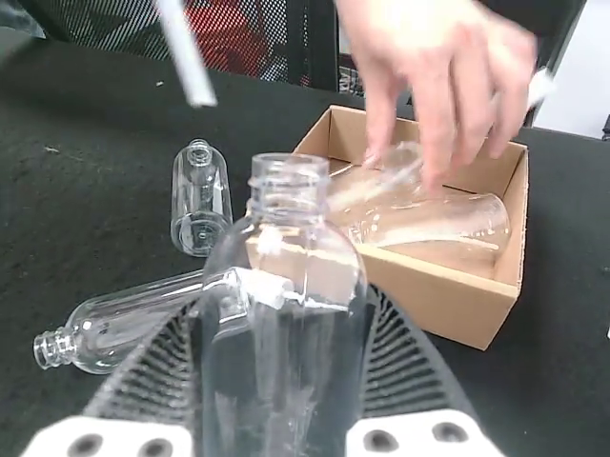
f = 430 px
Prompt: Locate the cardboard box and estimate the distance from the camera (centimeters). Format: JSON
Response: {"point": [438, 298], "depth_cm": 25}

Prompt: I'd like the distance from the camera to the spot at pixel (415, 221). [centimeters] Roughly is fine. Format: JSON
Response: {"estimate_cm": 32}

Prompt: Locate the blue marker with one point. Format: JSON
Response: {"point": null}

